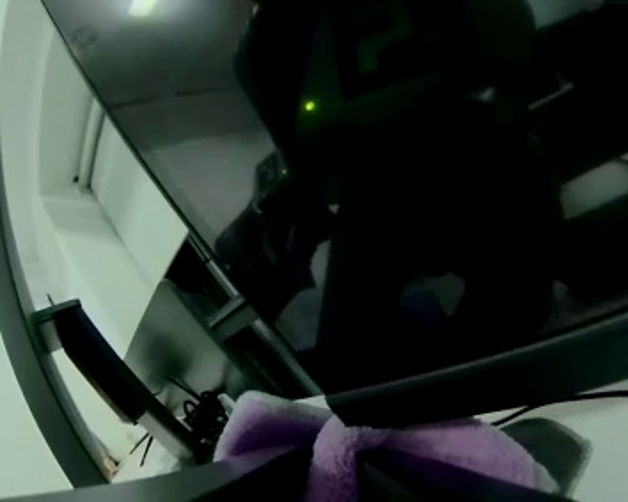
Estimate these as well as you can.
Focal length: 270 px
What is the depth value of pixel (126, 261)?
99.2 centimetres from the camera.

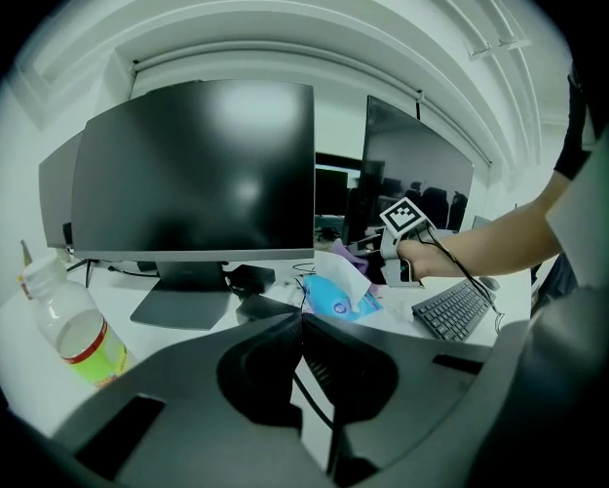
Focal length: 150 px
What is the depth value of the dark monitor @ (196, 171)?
17.7 centimetres from the camera.

